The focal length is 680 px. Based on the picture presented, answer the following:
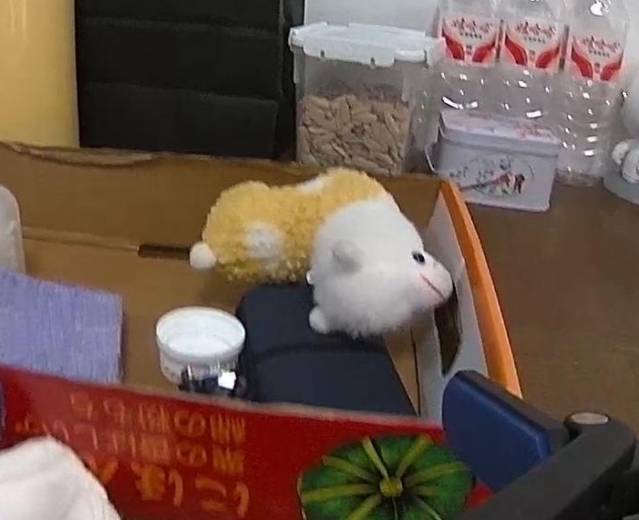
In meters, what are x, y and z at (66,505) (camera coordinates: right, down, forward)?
(-0.083, 0.084, 0.207)

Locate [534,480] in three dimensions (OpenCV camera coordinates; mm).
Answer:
(27, 27, 79)

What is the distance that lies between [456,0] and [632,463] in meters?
0.58

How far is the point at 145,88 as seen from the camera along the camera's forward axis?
594 mm

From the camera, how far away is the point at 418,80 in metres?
0.54

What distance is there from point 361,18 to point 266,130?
0.17 metres

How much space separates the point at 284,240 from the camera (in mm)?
344

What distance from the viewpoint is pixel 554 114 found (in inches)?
23.89

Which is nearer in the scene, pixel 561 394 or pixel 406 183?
pixel 561 394

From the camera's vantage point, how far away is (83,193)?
0.42 m

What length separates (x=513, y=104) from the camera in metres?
0.61

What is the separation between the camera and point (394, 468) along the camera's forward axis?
0.698ft

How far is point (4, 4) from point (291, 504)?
424 millimetres

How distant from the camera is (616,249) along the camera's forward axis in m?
0.52

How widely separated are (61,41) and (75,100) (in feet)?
0.18

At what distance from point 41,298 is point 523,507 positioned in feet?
0.97

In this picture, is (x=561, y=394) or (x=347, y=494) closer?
(x=347, y=494)

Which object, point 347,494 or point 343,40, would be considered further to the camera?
point 343,40

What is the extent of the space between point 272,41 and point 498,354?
39.7cm

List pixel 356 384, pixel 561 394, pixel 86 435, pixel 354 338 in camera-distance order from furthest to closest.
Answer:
pixel 561 394 > pixel 354 338 > pixel 356 384 > pixel 86 435

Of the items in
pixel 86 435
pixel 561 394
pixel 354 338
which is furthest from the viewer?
pixel 561 394

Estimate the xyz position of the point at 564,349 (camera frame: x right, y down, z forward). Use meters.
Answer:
(0.145, 0.053, 0.378)

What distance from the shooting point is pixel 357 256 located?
0.29 metres
